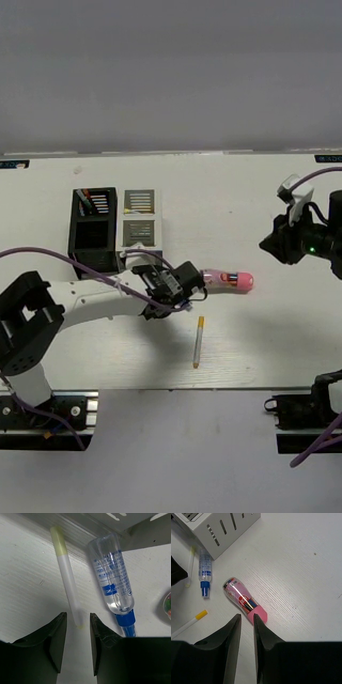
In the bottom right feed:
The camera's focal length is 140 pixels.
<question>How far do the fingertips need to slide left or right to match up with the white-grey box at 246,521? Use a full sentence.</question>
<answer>The TCP must translate sideways to align with the white-grey box at 246,521, by 1.4 cm left.</answer>
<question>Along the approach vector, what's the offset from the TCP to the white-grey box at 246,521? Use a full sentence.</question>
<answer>Moving straight along its axis, the tool tip reaches the level of the white-grey box at 246,521 after 32.1 cm.</answer>
